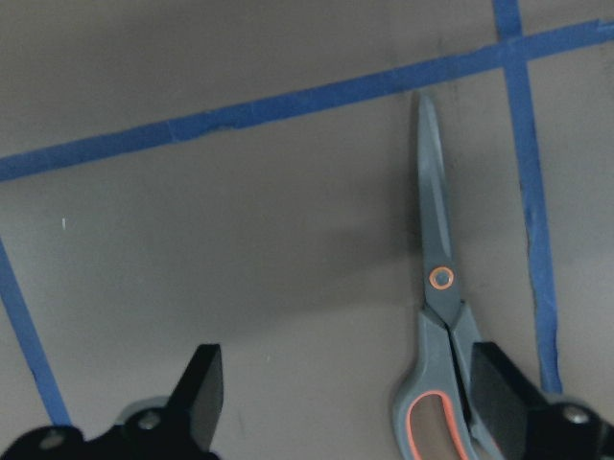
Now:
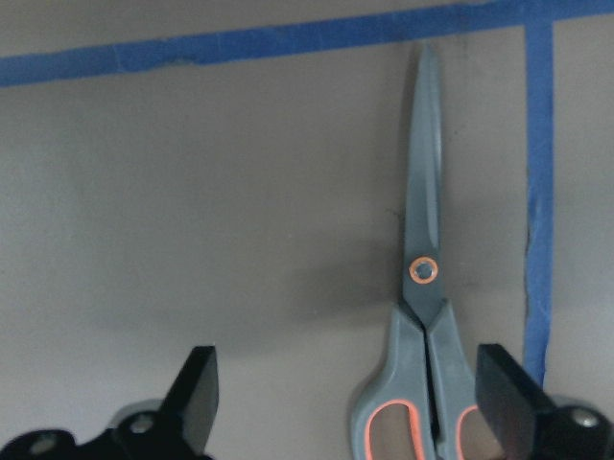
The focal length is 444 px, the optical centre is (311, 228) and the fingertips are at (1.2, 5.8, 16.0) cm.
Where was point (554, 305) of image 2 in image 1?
[558, 296]
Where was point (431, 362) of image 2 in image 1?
[456, 356]
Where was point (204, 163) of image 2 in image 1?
[247, 207]
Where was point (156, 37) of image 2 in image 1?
[201, 111]
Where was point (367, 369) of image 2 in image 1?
[403, 366]
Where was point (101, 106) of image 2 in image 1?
[160, 171]
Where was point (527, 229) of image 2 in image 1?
[526, 233]
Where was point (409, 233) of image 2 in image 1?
[425, 248]
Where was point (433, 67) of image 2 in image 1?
[430, 110]
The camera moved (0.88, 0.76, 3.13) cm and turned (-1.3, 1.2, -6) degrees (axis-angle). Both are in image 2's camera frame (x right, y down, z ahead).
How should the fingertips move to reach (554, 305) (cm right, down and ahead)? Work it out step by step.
Same point in image 1: (558, 296)
Lens distortion: small
With the camera's turn undone = (558, 296) rotated by (1.3, -1.2, 6) degrees = (537, 310)
Shift in x = 537 - 554 = -17 px
Pixels from centre = 537 - 311 = 226 px
Depth = (focal length × move right - pixels from centre × move ahead) / shift = (444 × 0.88 - 226 × 3.13) / (-17) = (390.72 - 707.38) / (-17) = -316.66 / (-17) = 18.6 cm
Right of the camera = (x - centre x) × depth / focal length = (554 - 311) × 18.6 / 444 = 10.2 cm
Down from the camera = (y - centre y) × depth / focal length = (305 - 228) × 18.6 / 444 = 3.2 cm
Offset = (right, down, depth) - fingertips = (10.2, 3.2, 18.6) - (1.2, 5.8, 16.0) = (9.0, -2.6, 2.6) cm
Would closing now pinch that exact spot? no
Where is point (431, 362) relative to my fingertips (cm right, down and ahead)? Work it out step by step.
Same point in image 1: (456, 356)
Lens distortion: small
With the camera's turn undone = (456, 356) rotated by (1.3, -1.2, 6) degrees = (431, 358)
Shift in y = 358 - 362 = -4 px, too small to triangulate
Depth ≈ 17.7 cm
Right of the camera = (x - centre x) × depth / focal length = (431 - 311) × 17.7 / 444 = 4.8 cm
Down from the camera = (y - centre y) × depth / focal length = (362 - 228) × 17.7 / 444 = 5.3 cm
Offset = (right, down, depth) - fingertips = (4.8, 5.3, 17.7) - (1.2, 5.8, 16.0) = (3.6, -0.5, 1.7) cm
Would closing now pinch that exact spot? no
